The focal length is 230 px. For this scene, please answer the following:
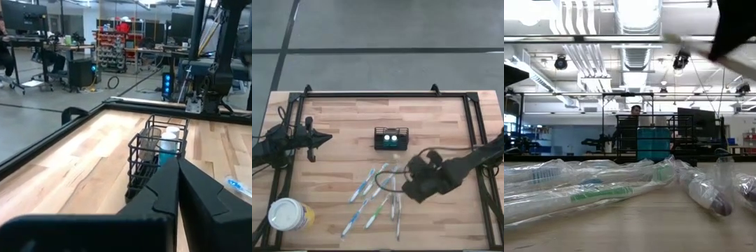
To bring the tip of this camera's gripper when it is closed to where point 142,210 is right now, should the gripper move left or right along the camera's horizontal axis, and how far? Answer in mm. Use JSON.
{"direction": "left", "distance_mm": 21}

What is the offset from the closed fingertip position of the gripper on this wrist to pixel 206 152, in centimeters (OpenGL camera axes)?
(18.4, -5.0, -46.2)

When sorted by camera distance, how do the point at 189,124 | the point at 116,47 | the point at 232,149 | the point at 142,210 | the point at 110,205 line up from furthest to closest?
1. the point at 116,47
2. the point at 189,124
3. the point at 232,149
4. the point at 110,205
5. the point at 142,210

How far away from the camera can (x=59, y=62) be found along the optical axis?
4273 millimetres

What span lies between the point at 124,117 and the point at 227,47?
0.406 meters

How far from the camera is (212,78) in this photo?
0.688 metres

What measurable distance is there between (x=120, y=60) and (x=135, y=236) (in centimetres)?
500.8

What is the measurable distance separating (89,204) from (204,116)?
1.890 ft

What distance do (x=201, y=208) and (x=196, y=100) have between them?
2.882 feet

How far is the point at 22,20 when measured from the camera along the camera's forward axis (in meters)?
3.718

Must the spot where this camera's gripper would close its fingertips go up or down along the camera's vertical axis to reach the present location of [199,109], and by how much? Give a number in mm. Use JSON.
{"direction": "up", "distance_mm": 84}

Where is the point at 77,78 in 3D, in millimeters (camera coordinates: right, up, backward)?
(-817, 824, -4041)

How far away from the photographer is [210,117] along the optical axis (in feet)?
2.659

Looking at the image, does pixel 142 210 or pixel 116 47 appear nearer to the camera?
pixel 142 210

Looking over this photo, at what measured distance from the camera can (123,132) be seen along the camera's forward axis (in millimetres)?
688

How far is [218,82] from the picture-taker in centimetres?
67.6

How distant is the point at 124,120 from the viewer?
78.0cm

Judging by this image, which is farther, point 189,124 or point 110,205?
point 189,124

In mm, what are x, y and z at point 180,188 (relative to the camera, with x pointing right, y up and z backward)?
(21, -25, -87)

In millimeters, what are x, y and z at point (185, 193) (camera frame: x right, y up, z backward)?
(23, -26, -83)

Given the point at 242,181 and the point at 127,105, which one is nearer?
the point at 242,181

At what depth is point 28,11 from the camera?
147.12 inches

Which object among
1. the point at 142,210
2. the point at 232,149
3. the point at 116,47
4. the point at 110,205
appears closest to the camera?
the point at 142,210

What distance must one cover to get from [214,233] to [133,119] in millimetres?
744

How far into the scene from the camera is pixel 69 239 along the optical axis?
0.123 ft

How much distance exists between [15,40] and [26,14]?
44.0 centimetres

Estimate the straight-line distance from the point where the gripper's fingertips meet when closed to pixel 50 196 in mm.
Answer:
360
